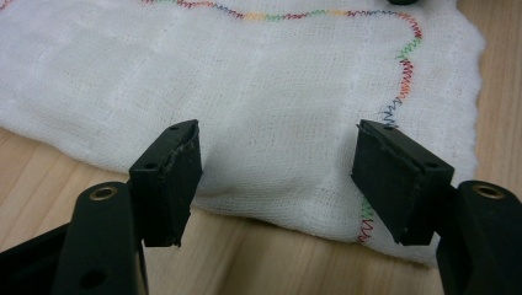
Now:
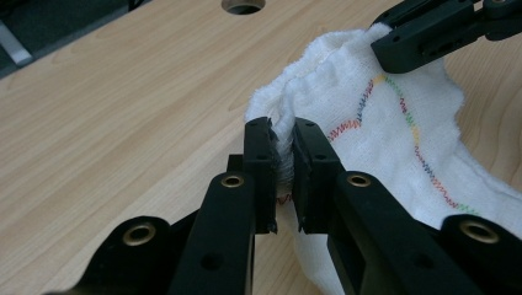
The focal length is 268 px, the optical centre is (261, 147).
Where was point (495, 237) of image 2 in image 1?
on the gripper
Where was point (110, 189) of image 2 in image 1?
out of view
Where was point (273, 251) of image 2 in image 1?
out of view
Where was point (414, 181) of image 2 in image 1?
out of view
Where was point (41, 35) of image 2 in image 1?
out of view
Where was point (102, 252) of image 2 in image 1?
on the gripper
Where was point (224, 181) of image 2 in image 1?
on the gripper
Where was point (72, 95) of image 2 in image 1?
out of view
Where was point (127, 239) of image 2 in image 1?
on the gripper
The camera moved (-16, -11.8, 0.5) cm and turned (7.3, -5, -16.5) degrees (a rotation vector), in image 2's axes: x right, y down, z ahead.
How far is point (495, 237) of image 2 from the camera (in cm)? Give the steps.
In image 1: it moves with the camera, so can't triangulate
Depth ≈ 5.8 cm
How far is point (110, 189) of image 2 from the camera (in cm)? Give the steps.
In image 1: out of view, so can't triangulate
Depth ≈ 17.9 cm
